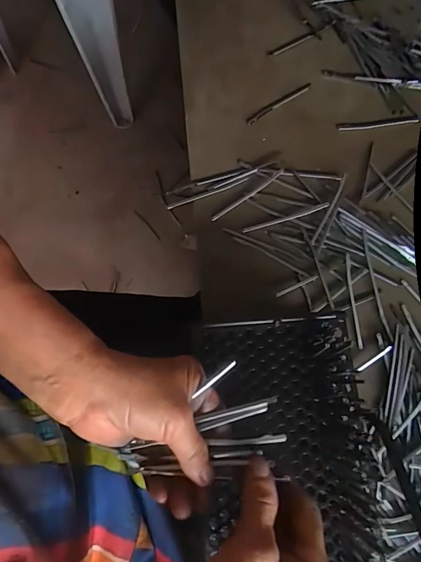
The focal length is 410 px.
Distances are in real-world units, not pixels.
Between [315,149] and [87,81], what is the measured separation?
0.88m

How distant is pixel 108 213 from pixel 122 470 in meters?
0.79

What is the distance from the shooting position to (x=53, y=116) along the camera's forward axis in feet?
3.51

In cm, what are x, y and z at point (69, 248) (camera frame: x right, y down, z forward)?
(-35.7, -8.3, 103.6)

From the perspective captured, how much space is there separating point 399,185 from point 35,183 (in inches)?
35.46

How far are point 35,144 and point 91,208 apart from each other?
0.22 meters

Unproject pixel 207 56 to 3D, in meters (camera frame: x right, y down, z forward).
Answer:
(-0.004, -0.300, 0.542)

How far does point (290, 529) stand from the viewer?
0.27 meters

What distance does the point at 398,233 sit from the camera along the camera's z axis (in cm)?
48.6

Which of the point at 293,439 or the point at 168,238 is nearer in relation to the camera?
the point at 293,439

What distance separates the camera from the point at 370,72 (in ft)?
1.80

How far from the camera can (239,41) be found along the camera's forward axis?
0.55 meters

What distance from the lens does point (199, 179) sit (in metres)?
0.50

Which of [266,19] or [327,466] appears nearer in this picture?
[327,466]

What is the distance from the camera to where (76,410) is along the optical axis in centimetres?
26.1

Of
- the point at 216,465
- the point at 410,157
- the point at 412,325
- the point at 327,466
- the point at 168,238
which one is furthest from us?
the point at 168,238

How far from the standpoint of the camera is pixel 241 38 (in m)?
0.55

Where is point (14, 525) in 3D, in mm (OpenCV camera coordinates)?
(-110, 136, 228)

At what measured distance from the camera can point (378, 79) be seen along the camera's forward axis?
54.4cm

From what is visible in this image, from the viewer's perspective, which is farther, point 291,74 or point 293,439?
point 291,74

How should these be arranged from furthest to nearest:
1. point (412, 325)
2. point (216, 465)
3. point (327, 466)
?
1. point (412, 325)
2. point (327, 466)
3. point (216, 465)

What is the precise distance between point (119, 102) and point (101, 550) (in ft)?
3.16

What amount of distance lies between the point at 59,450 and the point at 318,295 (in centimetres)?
30.6
